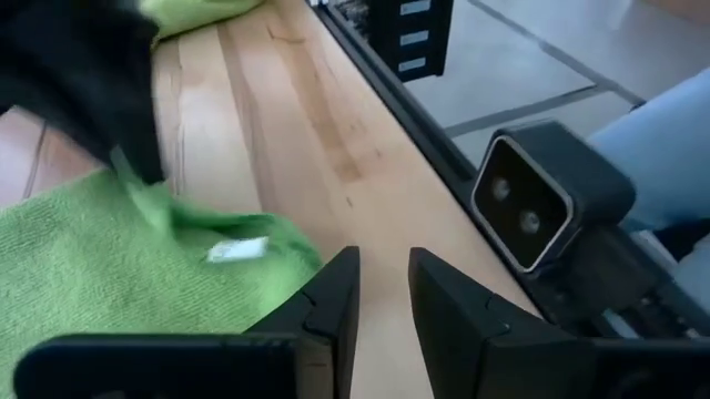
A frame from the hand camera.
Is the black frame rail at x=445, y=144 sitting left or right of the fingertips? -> right
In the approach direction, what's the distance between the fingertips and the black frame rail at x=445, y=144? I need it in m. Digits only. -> 0.119
